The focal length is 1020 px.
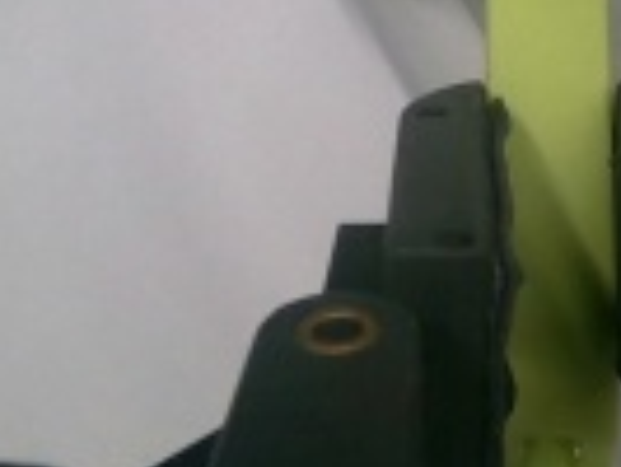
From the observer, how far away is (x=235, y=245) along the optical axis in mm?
221

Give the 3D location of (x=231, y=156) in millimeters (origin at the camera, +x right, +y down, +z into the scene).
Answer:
(-17, -17, 226)

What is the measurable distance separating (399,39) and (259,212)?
0.164 ft

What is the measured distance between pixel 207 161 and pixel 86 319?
0.041 meters

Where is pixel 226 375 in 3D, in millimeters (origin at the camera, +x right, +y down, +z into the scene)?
(-16, 28, 215)

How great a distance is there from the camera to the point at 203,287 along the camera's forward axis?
22.0 centimetres

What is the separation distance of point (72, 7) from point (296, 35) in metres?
0.053

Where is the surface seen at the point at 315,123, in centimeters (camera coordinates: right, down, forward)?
(0.2, -2.4, 22.5)

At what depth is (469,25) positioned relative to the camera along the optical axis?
226 millimetres

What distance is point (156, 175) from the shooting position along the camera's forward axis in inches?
8.98

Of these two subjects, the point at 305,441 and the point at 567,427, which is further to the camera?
the point at 567,427

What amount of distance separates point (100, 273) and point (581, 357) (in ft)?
0.495

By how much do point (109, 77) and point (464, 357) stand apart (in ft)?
0.591

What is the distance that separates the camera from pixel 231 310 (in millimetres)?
218

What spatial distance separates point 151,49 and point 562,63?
160 mm

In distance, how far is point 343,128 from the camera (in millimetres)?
224

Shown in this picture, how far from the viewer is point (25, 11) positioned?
0.243 meters

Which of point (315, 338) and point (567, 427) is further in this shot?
point (567, 427)

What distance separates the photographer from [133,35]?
0.237m

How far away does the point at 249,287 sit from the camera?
0.717 ft
